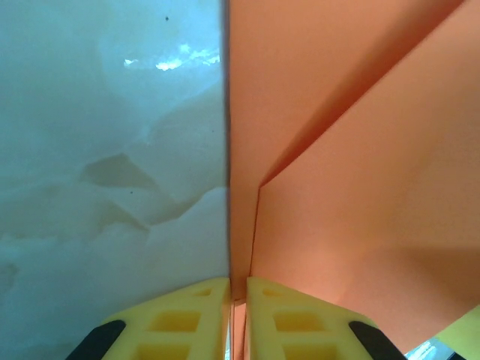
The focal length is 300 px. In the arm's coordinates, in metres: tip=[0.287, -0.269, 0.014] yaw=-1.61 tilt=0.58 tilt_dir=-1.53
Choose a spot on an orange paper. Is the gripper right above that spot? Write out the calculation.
Orange paper: pixel (352, 187)
Where the gripper would land: (235, 288)
Offset right in the image ≈ 0.045 m
Offset up in the image ≈ 0.026 m
Image right, in the arm's axes = (cos(yaw), sin(yaw)) = (cos(-1.61), sin(-1.61)) = (-0.039, -0.999)
Image up, in the arm's axes = (-sin(yaw), cos(yaw)) = (0.999, -0.039)
Move = offset right * image right + offset up * image up = 0.045 * (-0.039, -0.999) + 0.026 * (0.999, -0.039) = (0.024, -0.046) m
Target = tip + move = (0.287, -0.269) + (0.024, -0.046) = (0.311, -0.315) m
Distance to move = sqrt(0.024^2 + (-0.046)^2) = 0.052 m
Lined up (within 0.02 m)? 0.052 >= 0.02, so no
